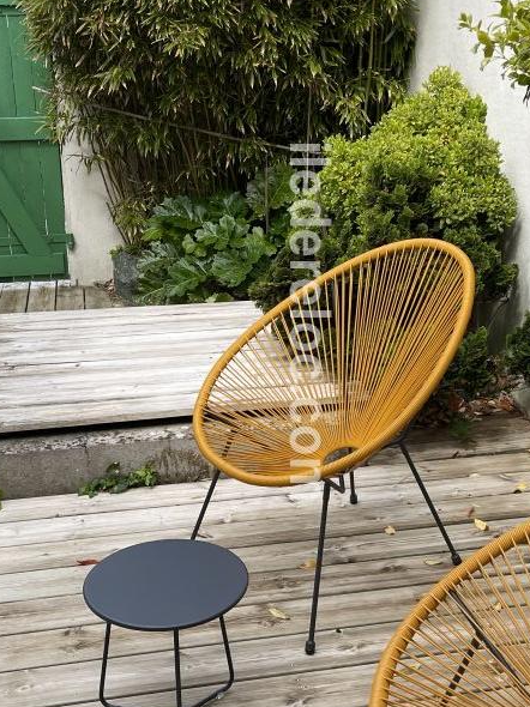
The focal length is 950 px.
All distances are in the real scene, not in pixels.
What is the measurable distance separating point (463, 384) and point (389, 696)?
1.93 m

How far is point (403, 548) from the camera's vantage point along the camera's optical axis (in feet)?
9.18

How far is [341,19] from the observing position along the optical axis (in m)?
4.50

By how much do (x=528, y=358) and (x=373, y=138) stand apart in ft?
3.58

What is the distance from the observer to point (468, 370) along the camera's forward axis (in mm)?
3321

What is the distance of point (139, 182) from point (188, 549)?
11.6 ft

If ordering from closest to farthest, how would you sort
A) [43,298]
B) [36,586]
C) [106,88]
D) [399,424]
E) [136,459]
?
1. [399,424]
2. [36,586]
3. [136,459]
4. [106,88]
5. [43,298]

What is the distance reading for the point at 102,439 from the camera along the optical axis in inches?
124

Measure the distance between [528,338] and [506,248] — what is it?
475 mm

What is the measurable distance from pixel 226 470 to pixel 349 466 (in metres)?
0.32

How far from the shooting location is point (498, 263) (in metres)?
3.46

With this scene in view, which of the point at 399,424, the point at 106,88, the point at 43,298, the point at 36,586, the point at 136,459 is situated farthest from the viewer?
the point at 43,298

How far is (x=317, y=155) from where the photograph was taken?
4.84m

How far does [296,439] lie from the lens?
2607 millimetres

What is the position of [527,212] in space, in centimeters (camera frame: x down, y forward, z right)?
(-52, 348, 97)

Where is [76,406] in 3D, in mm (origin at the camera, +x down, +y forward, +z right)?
(177, 3233, -629)

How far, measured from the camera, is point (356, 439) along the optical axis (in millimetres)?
2576

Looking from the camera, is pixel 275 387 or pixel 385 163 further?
pixel 385 163

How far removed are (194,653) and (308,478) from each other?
514 millimetres

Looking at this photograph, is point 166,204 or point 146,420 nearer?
point 146,420

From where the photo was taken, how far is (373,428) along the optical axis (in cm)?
258

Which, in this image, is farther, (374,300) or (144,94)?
(144,94)

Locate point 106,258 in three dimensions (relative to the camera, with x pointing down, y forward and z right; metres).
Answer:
(-0.58, 5.81, -0.96)
